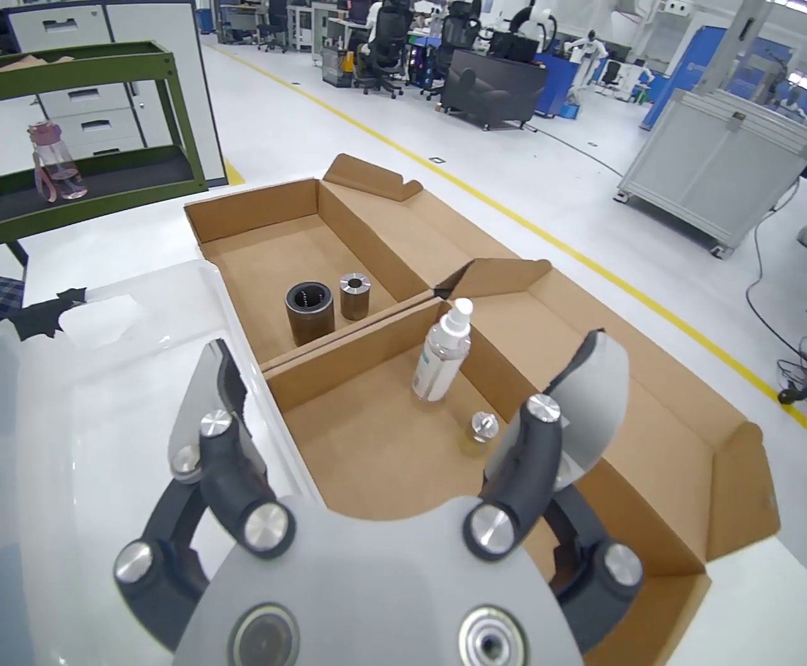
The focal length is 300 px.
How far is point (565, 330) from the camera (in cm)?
42.3
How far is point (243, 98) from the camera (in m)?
2.979
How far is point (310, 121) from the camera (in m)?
2.723
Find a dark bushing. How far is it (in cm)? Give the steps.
Pixel: (308, 311)
Edges: (288, 317), (333, 307)
Size in pixels = √((333 − 288)² + (317 − 307)²) = 46 px
Physical size ≈ 4.8 cm
Depth = focal length × physical size / size in pixels = 300 × 4.8 / 46 = 31.3 cm
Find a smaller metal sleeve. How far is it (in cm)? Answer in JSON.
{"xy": [354, 295], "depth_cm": 37.2}
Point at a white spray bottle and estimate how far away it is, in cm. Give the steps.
Pixel: (441, 359)
Edges: (425, 339), (464, 359)
Size in pixels = √((464 − 425)² + (359 − 339)²) = 44 px
Physical size ≈ 4.0 cm
Depth = focal length × physical size / size in pixels = 300 × 4.0 / 44 = 27.3 cm
